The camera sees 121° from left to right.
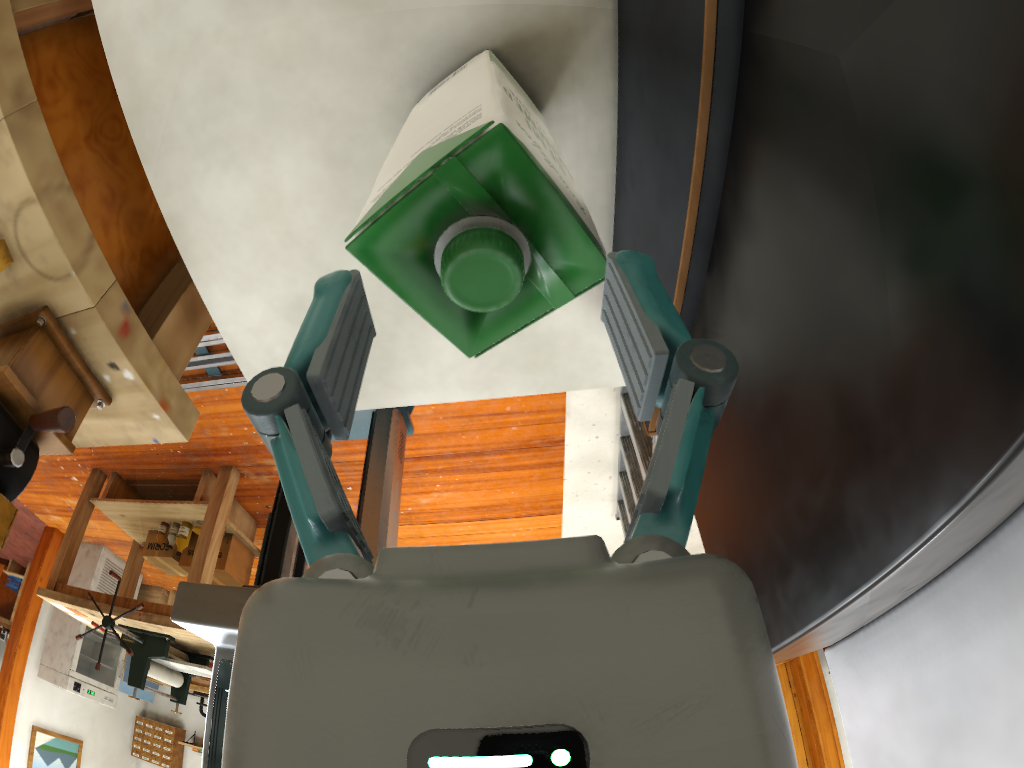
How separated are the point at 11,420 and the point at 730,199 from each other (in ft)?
2.01

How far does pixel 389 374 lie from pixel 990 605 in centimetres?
51.0

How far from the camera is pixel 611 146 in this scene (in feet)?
1.11

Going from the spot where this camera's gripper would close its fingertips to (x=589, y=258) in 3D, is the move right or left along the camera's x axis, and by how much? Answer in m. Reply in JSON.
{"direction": "right", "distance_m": 0.034}

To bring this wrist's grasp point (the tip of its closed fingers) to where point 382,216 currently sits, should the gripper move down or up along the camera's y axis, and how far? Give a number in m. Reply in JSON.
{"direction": "up", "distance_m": 0.032}

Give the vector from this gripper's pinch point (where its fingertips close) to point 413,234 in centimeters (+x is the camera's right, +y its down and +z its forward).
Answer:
(-2.4, -2.7, 1.4)

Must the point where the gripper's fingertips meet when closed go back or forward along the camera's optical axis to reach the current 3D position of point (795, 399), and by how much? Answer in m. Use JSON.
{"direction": "forward", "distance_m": 0.036}

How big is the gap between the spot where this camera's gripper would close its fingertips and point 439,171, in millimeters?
45

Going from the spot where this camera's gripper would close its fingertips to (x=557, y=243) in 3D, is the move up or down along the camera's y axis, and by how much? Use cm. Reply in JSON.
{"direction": "up", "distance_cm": 2.6}

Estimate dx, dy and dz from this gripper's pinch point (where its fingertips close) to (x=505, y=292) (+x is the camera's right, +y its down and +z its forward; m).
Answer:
(0.005, -0.008, 0.017)

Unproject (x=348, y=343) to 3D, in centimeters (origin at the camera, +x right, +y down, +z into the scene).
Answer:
(-4.2, -1.0, 12.0)

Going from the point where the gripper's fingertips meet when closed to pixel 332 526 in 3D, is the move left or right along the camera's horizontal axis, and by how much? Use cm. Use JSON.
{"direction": "left", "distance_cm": 2.4}

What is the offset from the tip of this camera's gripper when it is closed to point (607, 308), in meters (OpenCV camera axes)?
(0.035, -0.001, 0.004)

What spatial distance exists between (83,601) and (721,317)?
2.51 metres

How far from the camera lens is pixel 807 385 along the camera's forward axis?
16.1 cm

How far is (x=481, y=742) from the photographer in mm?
41

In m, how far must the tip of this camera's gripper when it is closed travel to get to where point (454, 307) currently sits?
0.04

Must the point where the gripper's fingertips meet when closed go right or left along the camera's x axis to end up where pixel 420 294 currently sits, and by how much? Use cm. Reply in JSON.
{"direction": "left", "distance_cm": 2.5}

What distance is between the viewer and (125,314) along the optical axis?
372 millimetres

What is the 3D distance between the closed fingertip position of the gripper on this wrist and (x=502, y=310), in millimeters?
40
